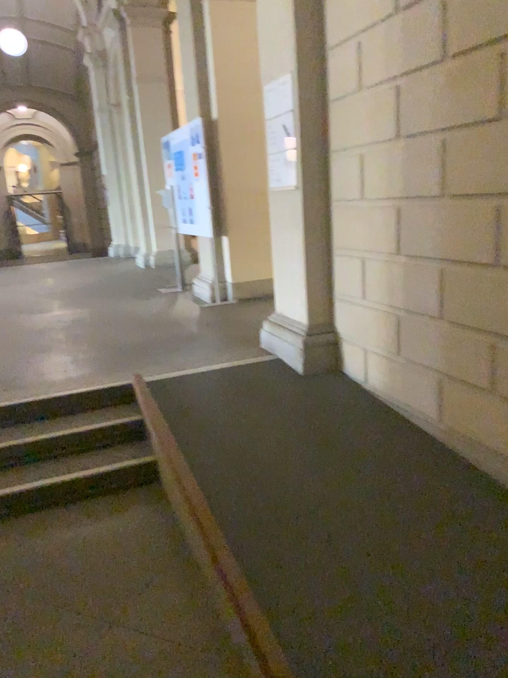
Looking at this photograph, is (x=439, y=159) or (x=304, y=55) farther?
(x=304, y=55)

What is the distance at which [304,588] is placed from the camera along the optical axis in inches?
75.4

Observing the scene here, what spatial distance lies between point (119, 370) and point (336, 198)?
6.25 ft

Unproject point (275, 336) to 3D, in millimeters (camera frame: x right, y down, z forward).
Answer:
(165, 36, 4152)

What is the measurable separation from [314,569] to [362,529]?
0.29m

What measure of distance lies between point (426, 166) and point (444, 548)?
168 centimetres

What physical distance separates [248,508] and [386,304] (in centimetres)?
143

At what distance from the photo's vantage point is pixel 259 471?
2611 millimetres

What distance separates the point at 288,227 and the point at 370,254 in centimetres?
84

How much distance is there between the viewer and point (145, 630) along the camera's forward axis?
6.79ft

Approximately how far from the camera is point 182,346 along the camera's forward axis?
447 cm

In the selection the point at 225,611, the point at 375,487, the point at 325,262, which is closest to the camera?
the point at 225,611

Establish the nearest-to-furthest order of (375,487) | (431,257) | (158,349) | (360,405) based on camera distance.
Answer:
(375,487), (431,257), (360,405), (158,349)

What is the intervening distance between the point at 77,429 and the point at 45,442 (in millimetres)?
199

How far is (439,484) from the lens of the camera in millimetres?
2451

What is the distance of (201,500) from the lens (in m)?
2.33

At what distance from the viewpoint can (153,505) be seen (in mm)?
2922

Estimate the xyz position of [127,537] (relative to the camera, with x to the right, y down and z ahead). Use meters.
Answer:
(-0.60, 0.97, 2.66)

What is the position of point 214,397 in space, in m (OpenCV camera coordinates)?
(-0.23, 0.40, 3.40)

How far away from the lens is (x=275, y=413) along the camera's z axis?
10.4ft

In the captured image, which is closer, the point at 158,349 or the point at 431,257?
the point at 431,257

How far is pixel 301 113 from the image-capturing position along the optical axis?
346cm

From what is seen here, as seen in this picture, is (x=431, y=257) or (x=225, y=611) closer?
(x=225, y=611)
